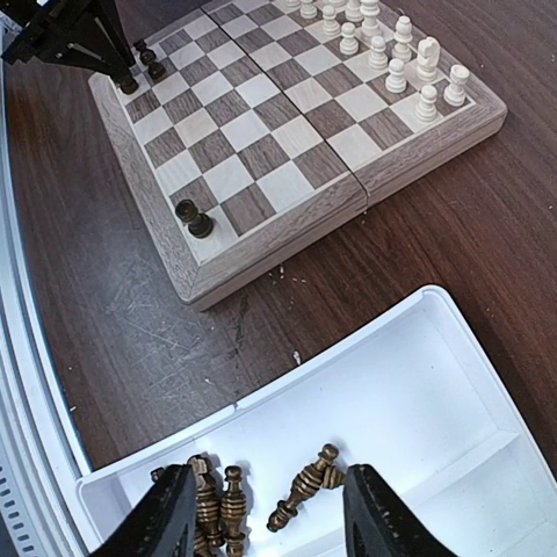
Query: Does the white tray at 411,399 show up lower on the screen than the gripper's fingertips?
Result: No
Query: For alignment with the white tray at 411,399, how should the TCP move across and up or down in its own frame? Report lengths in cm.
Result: Right 9.0 centimeters, then down 7.5 centimeters
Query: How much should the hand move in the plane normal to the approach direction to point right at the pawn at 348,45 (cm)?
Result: Right 6.8 centimeters, then up 14.8 centimeters
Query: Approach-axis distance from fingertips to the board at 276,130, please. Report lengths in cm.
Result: 23.6 centimeters
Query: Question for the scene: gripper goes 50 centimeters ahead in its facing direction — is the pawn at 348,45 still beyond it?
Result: No
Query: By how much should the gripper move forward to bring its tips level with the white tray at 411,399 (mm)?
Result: 115 millimeters
